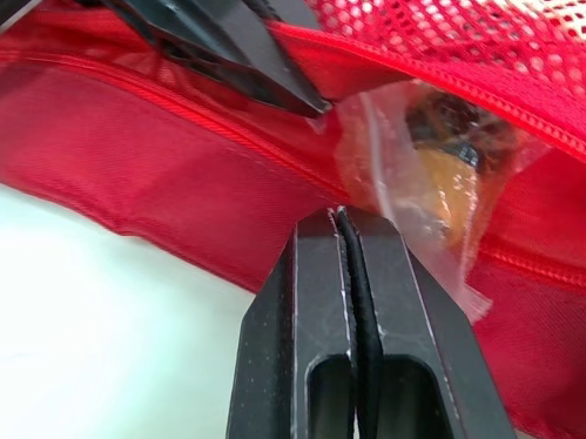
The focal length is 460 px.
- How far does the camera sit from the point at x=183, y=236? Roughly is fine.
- 129mm.
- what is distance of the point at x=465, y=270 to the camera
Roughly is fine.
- Looks like 99mm.
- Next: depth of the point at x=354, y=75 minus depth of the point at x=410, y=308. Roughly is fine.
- The point at x=354, y=75 sits 32mm further back.
